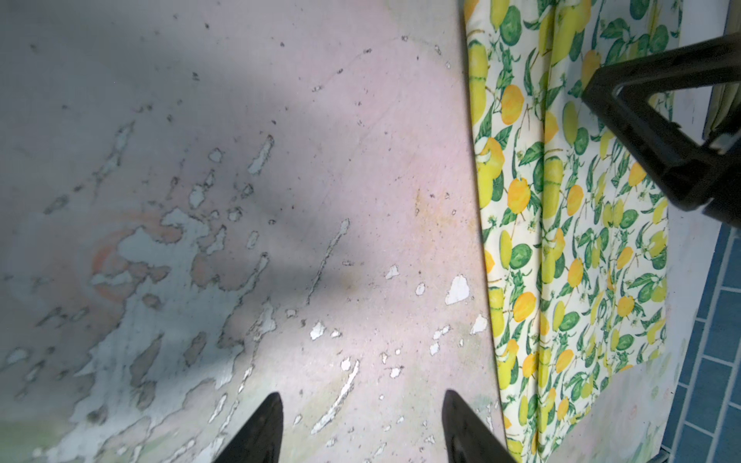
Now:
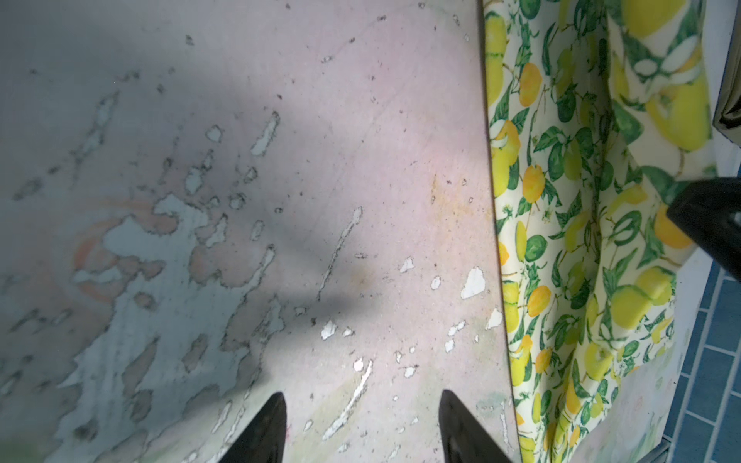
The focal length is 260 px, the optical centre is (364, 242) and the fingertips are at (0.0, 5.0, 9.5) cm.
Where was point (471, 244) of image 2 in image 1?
[454, 253]
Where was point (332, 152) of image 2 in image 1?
[321, 169]
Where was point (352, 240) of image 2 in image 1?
[339, 249]
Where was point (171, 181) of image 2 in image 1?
[177, 197]
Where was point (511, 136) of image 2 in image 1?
[494, 151]
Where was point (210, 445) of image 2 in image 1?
[207, 433]
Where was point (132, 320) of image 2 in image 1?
[140, 318]
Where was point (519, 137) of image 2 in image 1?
[503, 152]
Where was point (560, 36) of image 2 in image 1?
[541, 60]
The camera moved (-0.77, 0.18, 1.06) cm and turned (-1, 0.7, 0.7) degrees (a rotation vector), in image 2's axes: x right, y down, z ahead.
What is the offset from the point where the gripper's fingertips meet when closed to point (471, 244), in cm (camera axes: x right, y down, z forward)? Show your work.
Match in image 1: (454, 253)
Lens distortion: small
Without the rotation = (454, 253) rotated by (1, -0.7, -0.7) degrees = (451, 247)
Disparity in x = 451 - 471 = -20 px
Pixels from centre = 451 - 364 = 87 px
Depth = (focal length × move right - pixels from centre × move ahead) / disparity = (260 × (-0.77) - 87 × 1.06) / (-20) = (-200.2 - 92.22) / (-20) = -292.42 / (-20) = 14.6 cm
Right of the camera = (x - centre x) × depth / focal length = (471 - 364) × 14.6 / 260 = 6.0 cm
Down from the camera = (y - centre y) × depth / focal length = (244 - 242) × 14.6 / 260 = 0.1 cm
Offset = (right, down, depth) - fingertips = (6.0, 0.1, 14.6) - (0.0, 5.0, 9.5) = (6.0, -4.9, 5.1) cm
Between the fingers? no
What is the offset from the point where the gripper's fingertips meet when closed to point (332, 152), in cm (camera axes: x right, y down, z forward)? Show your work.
Match in image 1: (321, 169)
Lens distortion: small
Without the rotation = (321, 169) rotated by (1, -0.7, -0.7) degrees = (317, 164)
Disparity in x = 317 - 332 = -15 px
Pixels from centre = 317 - 364 = -47 px
Depth = (focal length × move right - pixels from centre × move ahead) / disparity = (260 × (-0.77) - (-47) × 1.06) / (-15) = (-200.2 - (-49.82)) / (-15) = -150.38 / (-15) = 10.0 cm
Right of the camera ≈ -1.2 cm
Down from the camera ≈ -3.2 cm
Offset = (right, down, depth) - fingertips = (-1.2, -3.2, 10.0) - (0.0, 5.0, 9.5) = (-1.2, -8.2, 0.5) cm
Between the fingers? no
